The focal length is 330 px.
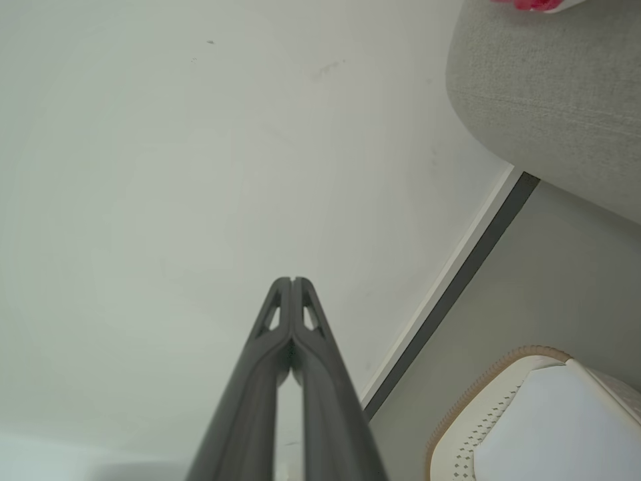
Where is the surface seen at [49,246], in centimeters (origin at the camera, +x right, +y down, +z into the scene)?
(-48.6, 1.0, 53.7)

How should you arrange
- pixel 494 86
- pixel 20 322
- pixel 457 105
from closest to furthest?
1. pixel 494 86
2. pixel 457 105
3. pixel 20 322

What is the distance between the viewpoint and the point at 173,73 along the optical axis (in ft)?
1.514

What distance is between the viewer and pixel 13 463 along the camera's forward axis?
2.569ft

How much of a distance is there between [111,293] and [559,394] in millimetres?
736

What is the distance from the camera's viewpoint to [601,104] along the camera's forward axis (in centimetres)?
21.0

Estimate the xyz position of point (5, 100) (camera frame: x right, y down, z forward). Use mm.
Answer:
(-454, -205, 433)

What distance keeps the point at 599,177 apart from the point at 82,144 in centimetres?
62.0

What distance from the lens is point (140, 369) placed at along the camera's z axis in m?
0.694

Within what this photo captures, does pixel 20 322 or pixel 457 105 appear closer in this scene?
pixel 457 105

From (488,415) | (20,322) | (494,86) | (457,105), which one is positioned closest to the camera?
(494,86)

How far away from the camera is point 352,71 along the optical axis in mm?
500

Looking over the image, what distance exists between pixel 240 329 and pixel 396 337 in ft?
1.190

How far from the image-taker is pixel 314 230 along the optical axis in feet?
1.990

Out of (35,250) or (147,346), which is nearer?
(35,250)

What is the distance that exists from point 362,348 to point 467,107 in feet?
1.853

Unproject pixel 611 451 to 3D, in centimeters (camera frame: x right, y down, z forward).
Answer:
(30.8, 22.2, 33.3)

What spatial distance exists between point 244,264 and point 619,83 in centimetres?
54.4

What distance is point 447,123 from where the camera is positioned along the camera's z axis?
55.8 cm

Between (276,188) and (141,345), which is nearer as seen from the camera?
(276,188)

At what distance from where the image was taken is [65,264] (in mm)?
556

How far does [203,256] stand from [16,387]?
59.3 cm

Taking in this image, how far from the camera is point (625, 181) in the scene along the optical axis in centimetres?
22.3
